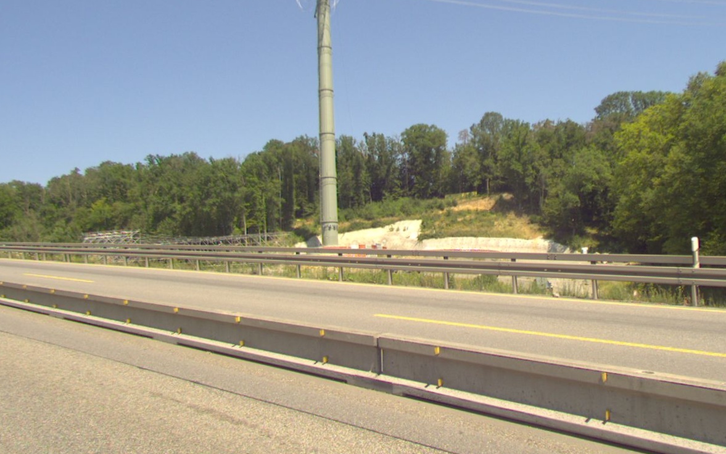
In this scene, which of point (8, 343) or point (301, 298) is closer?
point (8, 343)

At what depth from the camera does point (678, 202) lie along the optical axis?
61.3 meters

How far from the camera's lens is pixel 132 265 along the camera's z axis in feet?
94.3

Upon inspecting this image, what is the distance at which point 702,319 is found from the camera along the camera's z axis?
922 centimetres

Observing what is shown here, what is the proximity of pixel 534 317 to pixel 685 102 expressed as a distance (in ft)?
258

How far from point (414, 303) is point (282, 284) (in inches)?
238

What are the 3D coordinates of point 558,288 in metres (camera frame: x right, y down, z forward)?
(4.54, 1.38, 13.91)

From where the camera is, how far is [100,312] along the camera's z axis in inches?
403

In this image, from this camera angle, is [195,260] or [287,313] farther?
[195,260]

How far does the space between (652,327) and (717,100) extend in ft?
177

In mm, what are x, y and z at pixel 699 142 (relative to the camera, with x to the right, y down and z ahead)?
(32929, -8007, 57219)

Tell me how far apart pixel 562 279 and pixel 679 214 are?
56671 millimetres

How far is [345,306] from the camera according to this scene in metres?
12.1

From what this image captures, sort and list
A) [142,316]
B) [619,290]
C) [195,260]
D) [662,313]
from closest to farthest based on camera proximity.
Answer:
[142,316] → [662,313] → [619,290] → [195,260]

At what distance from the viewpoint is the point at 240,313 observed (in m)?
11.6

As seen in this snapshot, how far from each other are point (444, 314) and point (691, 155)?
54.1m

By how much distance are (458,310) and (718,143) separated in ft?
180

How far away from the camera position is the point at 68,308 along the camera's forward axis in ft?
37.1

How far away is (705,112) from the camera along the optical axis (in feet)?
199

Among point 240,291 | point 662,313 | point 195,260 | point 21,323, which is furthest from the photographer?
point 195,260

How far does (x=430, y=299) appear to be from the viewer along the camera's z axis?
1274cm

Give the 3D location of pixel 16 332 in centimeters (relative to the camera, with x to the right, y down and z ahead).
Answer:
(-526, 157, 1000)

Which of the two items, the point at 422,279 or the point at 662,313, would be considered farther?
the point at 422,279
